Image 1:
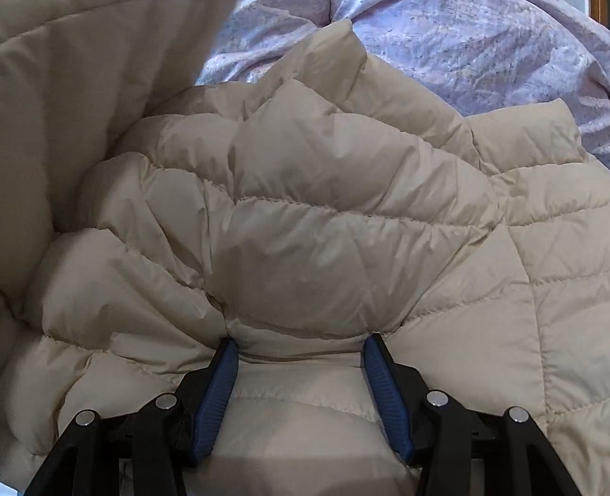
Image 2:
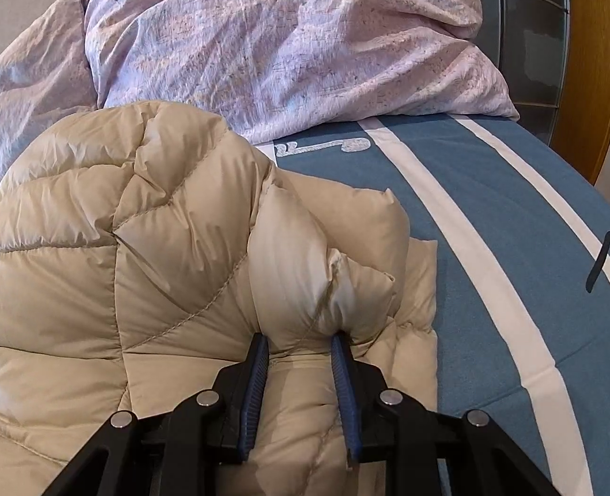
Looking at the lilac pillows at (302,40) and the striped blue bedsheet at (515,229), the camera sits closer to the striped blue bedsheet.
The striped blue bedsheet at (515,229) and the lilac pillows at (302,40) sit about 0.264 metres from each other.
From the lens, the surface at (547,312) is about 0.129 metres away.
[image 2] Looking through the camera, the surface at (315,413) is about 0.087 metres away.
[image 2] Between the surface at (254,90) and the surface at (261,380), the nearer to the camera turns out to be the surface at (261,380).
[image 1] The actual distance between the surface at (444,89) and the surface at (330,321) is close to 0.337 metres.
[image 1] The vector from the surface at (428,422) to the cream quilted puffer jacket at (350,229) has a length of 0.069 metres.
